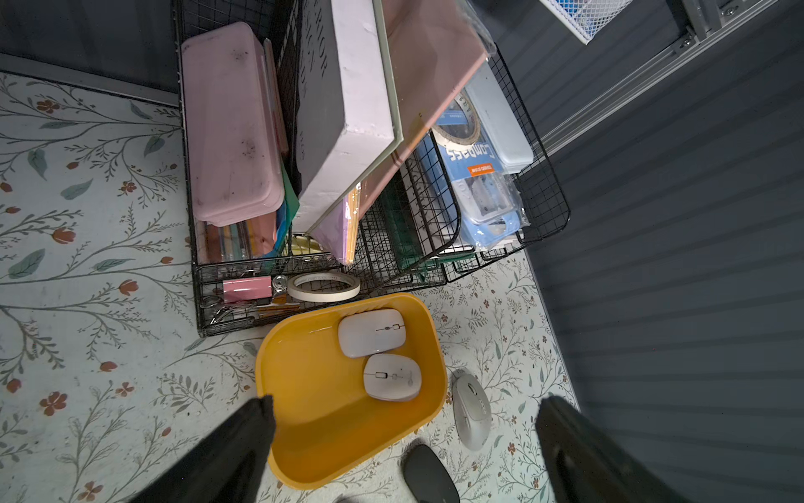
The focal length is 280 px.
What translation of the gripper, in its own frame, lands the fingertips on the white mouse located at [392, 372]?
1.2 cm left, 23.5 cm down, 22.0 cm forward.

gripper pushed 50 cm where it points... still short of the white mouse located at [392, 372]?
No.

